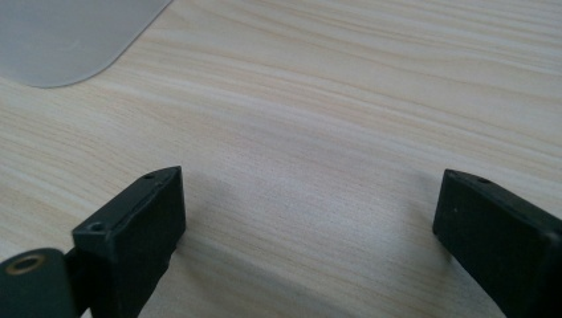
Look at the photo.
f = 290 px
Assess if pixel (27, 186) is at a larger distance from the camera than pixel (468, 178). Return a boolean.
true
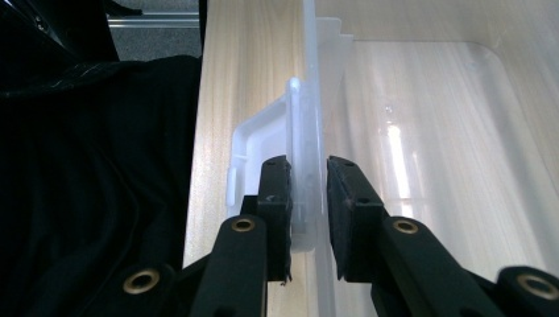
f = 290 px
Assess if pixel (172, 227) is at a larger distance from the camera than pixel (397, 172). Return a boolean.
true
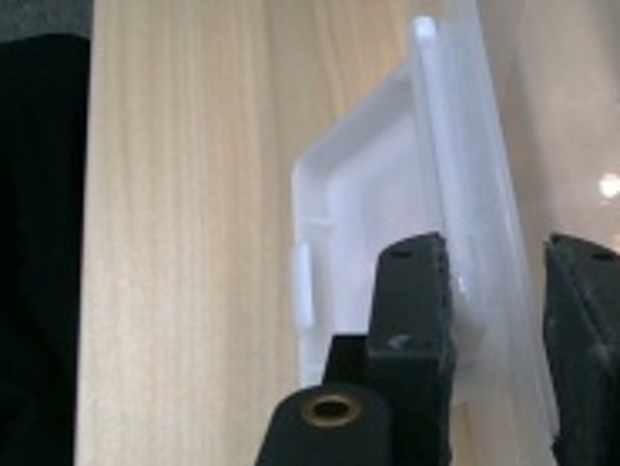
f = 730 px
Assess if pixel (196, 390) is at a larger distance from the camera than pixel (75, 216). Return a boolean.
false
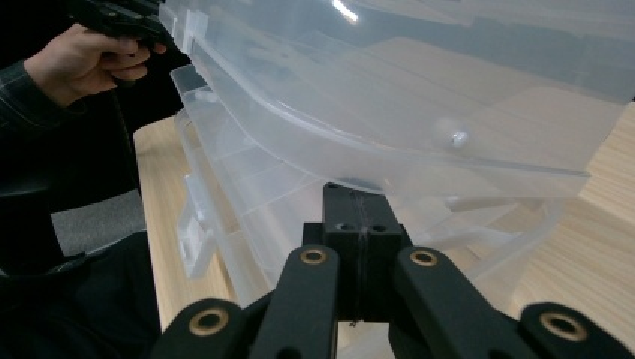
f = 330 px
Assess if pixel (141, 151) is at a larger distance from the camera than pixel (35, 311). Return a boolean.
true
